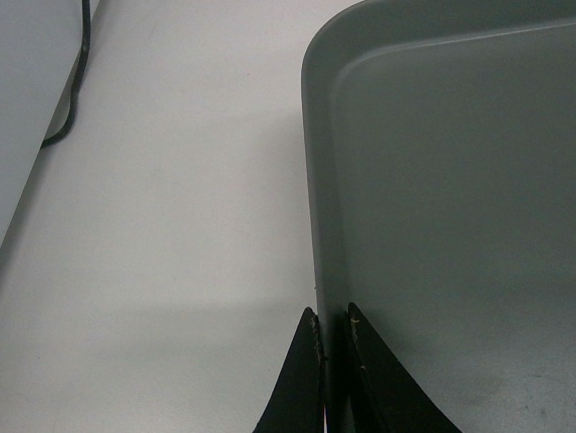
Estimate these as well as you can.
Measure the surface at (494, 216) to the surface at (415, 203), straight line. Use mm. 22
I need the actual distance from the surface at (201, 371) to the surface at (256, 77), not the on-screen one. Use mm. 168
Now determine: the surface at (256, 77) or the surface at (201, 371), which is farther from the camera? surface at (256, 77)
